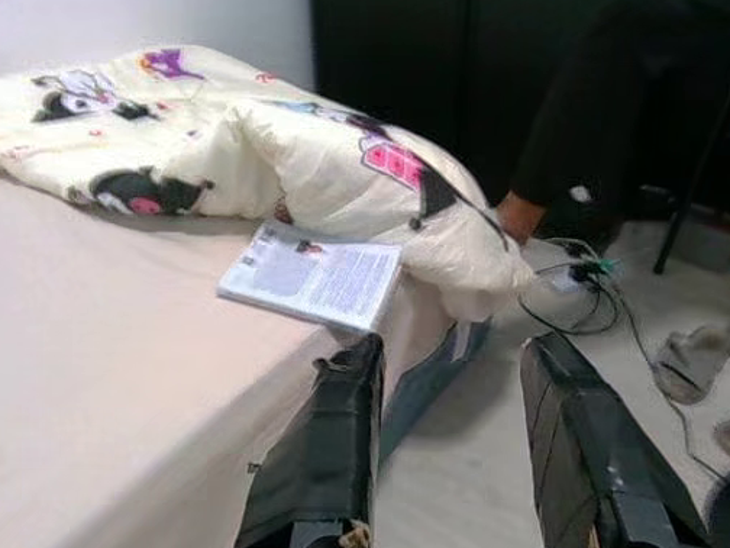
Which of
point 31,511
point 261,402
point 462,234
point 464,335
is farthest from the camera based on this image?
point 464,335

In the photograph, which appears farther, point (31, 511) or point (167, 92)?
point (167, 92)

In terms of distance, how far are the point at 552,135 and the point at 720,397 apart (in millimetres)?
676

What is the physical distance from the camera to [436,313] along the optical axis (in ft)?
2.845

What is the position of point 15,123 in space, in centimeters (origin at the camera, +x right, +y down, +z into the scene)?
(-56.2, -24.1, 97.9)

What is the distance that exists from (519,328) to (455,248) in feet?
2.014

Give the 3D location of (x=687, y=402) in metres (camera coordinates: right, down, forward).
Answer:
(0.638, 0.254, 1.133)

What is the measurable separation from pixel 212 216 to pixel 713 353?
1057mm

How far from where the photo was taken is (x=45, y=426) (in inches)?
22.13

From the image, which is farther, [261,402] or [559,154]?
[559,154]

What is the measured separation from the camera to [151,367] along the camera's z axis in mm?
623

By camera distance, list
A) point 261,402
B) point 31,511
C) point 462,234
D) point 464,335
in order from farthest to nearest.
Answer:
point 464,335, point 462,234, point 261,402, point 31,511

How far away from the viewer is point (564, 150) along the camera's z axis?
88.1 cm

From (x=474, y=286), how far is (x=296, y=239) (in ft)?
0.801

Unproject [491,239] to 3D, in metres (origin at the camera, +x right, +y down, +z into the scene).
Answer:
(0.176, -0.047, 0.815)

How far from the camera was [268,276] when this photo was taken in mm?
732

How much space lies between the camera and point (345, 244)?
30.43 inches

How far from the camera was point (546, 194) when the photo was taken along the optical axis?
93.4 centimetres

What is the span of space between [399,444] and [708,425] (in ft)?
1.944

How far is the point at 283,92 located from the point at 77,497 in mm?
896

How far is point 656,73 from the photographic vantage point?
2.637ft

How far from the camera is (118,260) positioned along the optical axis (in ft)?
2.523

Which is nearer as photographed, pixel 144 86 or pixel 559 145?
pixel 559 145
